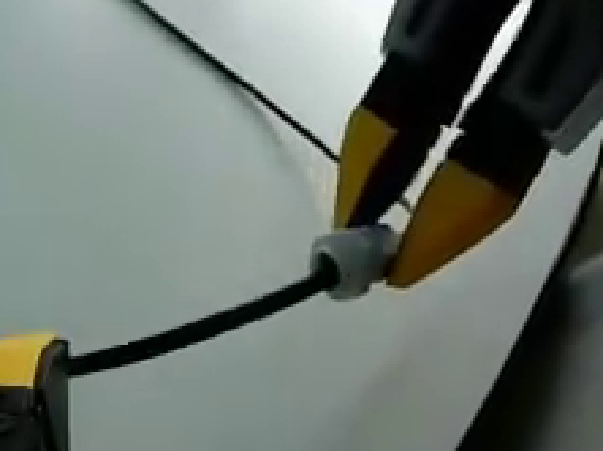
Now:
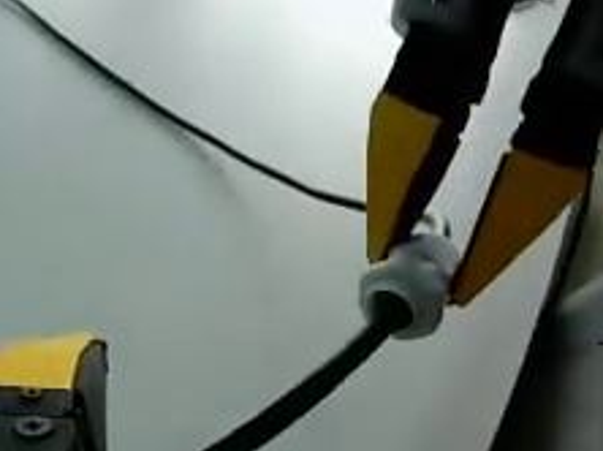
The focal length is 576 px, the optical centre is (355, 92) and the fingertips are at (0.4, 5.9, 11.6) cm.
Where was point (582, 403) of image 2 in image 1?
[584, 368]
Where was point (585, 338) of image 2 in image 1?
[589, 310]
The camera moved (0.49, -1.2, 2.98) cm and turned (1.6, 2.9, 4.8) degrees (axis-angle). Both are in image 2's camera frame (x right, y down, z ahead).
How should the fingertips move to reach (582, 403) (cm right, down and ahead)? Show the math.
Same point in image 1: (584, 368)
Lens distortion: too large to triangulate
Estimated depth: about 27.4 cm
Right of the camera: about 12.8 cm
Down from the camera: about 17.6 cm
Offset = (right, down, depth) - fingertips = (12.8, 17.6, 27.4) - (0.4, 5.9, 11.6) = (12.4, 11.7, 15.8) cm
If I closed now, would that point be between the fingertips? no
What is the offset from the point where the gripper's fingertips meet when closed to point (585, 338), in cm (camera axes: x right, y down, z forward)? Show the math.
Same point in image 1: (589, 310)
Lens distortion: too large to triangulate
Estimated depth: about 31.6 cm
Right of the camera: about 14.3 cm
Down from the camera: about 15.4 cm
Offset = (right, down, depth) - fingertips = (14.3, 15.4, 31.6) - (0.4, 5.9, 11.6) = (13.9, 9.5, 20.0) cm
If I closed now, would that point be between the fingertips? no
